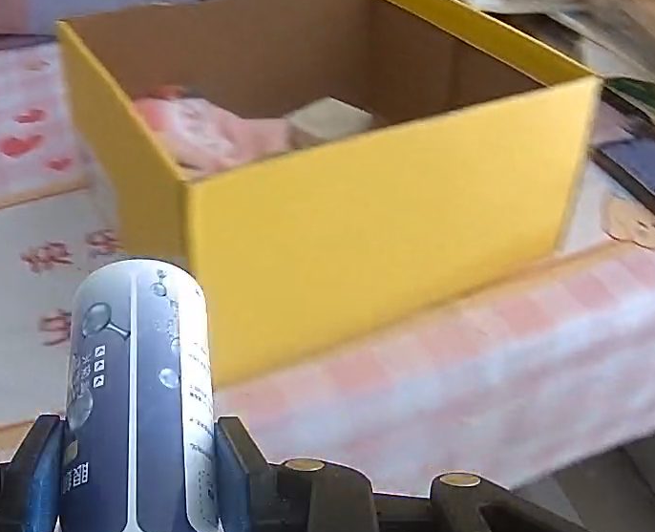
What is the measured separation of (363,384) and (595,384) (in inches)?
7.21

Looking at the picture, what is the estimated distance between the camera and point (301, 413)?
0.33 m

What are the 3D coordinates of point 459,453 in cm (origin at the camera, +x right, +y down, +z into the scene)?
(8.2, 10.8, 41.0)

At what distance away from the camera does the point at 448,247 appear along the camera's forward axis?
36.2 centimetres

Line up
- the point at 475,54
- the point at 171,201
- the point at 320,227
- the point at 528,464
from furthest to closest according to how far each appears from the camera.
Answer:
1. the point at 528,464
2. the point at 475,54
3. the point at 320,227
4. the point at 171,201

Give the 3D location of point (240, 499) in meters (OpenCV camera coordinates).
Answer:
(-0.012, 0.034, 0.100)

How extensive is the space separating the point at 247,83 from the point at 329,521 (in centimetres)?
43.9

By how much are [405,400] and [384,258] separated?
0.07 m

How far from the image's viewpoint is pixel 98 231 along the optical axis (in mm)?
422

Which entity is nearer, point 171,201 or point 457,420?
point 171,201

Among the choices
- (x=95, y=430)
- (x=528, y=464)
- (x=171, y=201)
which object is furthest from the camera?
(x=528, y=464)

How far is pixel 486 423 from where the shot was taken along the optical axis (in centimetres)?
40.0

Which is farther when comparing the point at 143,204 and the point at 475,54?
the point at 475,54

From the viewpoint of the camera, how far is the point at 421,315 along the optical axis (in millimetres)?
381

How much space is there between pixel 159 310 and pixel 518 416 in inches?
12.79

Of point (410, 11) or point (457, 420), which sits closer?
point (457, 420)

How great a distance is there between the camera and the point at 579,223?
45.6cm

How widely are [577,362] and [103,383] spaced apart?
0.34 m

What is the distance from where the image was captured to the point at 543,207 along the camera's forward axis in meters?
0.39

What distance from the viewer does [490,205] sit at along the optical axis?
1.185ft

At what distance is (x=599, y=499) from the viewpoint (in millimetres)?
1113

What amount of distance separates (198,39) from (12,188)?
0.16 m

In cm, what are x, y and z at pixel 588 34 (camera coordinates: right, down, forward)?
(25.4, -20.8, 61.4)
